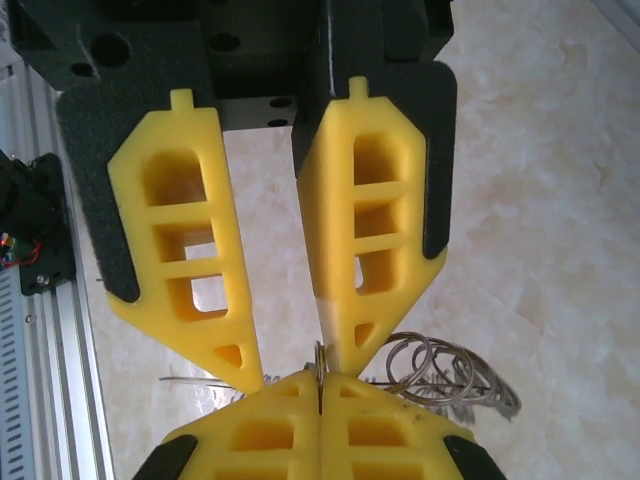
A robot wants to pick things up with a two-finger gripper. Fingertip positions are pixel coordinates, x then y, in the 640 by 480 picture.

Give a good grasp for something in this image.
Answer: [[399, 369], [421, 387]]

